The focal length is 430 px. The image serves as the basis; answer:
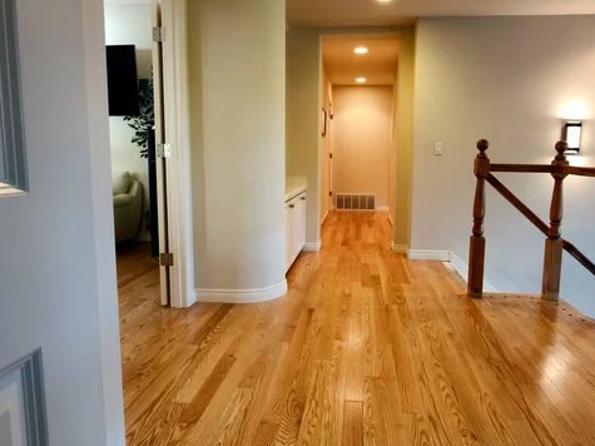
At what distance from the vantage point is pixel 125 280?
350 centimetres

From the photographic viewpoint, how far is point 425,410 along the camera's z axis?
1.66 metres

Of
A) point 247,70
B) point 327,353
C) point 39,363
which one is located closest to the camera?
point 39,363

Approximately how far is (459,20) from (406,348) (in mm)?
3090

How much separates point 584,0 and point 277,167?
9.25ft

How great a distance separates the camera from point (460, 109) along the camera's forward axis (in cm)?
391

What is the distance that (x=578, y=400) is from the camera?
169 centimetres

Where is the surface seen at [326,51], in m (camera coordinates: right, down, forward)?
(0.35, -2.07, 5.20)

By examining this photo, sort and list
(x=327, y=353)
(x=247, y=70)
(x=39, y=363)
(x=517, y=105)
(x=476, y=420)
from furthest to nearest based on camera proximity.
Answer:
(x=517, y=105) → (x=247, y=70) → (x=327, y=353) → (x=476, y=420) → (x=39, y=363)

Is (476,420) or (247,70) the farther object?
(247,70)

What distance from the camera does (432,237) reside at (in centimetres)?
411

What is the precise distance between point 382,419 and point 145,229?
3.84m

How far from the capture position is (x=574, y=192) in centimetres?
385

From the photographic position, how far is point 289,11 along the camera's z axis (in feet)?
12.6

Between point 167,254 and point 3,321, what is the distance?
2439mm

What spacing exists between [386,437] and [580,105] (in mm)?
3662

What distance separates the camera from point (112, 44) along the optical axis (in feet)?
14.8

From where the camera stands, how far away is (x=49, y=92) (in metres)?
0.51

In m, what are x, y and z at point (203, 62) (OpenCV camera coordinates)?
(-0.58, -1.00, 2.71)

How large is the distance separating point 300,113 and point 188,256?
2.23m

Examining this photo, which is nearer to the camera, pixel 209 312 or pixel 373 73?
pixel 209 312

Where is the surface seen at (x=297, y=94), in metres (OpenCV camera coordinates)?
(0.01, -1.33, 4.46)

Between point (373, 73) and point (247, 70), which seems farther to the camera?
point (373, 73)
